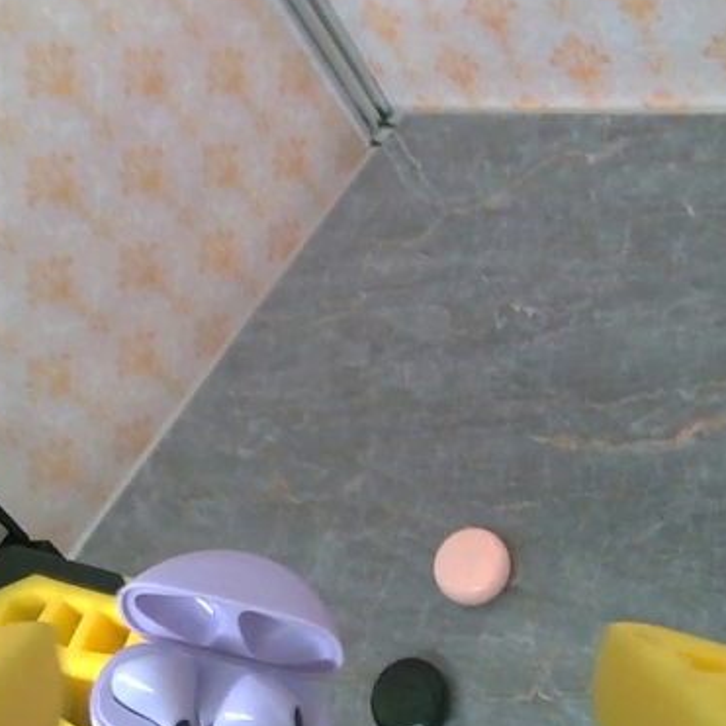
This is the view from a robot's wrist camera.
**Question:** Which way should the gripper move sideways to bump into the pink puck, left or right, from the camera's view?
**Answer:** Right.

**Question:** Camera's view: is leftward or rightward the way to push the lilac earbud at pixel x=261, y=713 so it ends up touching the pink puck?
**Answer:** Rightward.

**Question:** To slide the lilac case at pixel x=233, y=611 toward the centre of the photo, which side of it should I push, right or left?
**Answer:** Left.

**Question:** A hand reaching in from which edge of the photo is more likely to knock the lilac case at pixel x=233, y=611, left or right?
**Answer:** Left.

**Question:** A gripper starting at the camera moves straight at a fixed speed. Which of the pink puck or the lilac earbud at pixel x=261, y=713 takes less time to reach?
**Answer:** The lilac earbud.

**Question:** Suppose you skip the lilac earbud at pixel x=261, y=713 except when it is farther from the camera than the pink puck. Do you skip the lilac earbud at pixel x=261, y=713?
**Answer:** Yes.

